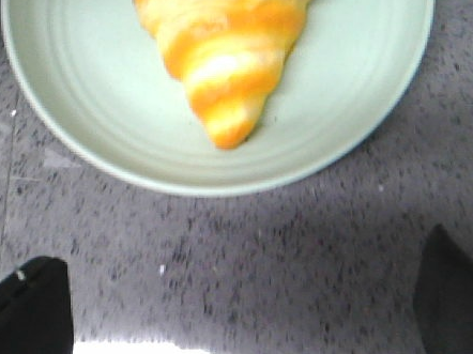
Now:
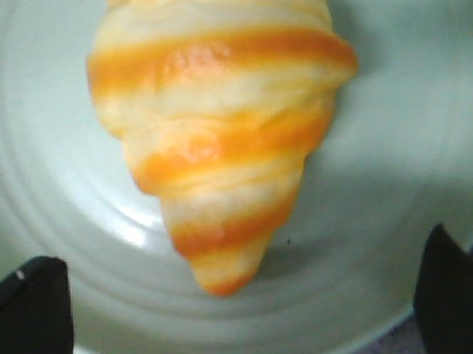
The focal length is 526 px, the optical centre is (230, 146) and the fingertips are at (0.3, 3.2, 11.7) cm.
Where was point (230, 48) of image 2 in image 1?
out of view
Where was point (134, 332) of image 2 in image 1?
[165, 173]
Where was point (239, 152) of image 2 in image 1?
[241, 26]
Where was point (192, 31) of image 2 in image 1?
out of view
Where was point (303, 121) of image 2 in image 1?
[283, 9]
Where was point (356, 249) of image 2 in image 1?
[323, 119]
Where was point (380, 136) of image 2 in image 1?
[339, 43]
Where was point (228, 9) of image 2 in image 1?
out of view
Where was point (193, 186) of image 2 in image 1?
[208, 53]
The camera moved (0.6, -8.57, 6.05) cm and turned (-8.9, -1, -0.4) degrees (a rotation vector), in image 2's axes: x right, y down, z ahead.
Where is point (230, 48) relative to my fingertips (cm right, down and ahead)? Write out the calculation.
Same point in image 1: out of view, so can't triangulate
Estimated depth ≈ 14.2 cm
Right of the camera = (x - centre x) · depth / focal length = (230 - 230) · 14.2 / 526 = 0.0 cm
Down from the camera = (y - centre y) · depth / focal length = (48 - 146) · 14.2 / 526 = -2.6 cm
From the fingertips = (right, down, depth) - fingertips = (0.0, -2.6, 14.2) - (0.3, 3.2, 11.7) = (-0.3, -5.8, 2.5) cm
Is that point where the fingertips would close? no
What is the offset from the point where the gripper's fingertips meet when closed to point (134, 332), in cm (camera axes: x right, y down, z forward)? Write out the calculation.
Same point in image 1: (165, 173)
Lens distortion: small
With the camera's turn undone = (165, 173) rotated by (8.9, 1, 0.4) degrees = (174, 91)
Parallax in y = 91 - 332 = -241 px
Pixels from centre = 91 - 146 = -55 px
Depth = (focal length · move down - pixels from centre · move ahead) / parallax = (526 · (-8.57) - (-55) · 6.05) / (-241) = (-4507.82 - (-332.75)) / (-241) = -4175.07 / (-241) = 17.3 cm
Right of the camera = (x - centre x) · depth / focal length = (134 - 230) · 17.3 / 526 = -3.2 cm
Down from the camera = (y - centre y) · depth / focal length = (332 - 146) · 17.3 / 526 = 6.1 cm
From the fingertips = (right, down, depth) - fingertips = (-3.2, 6.1, 17.3) - (0.3, 3.2, 11.7) = (-3.5, 2.9, 5.6) cm
Is that point where the fingertips would close? no
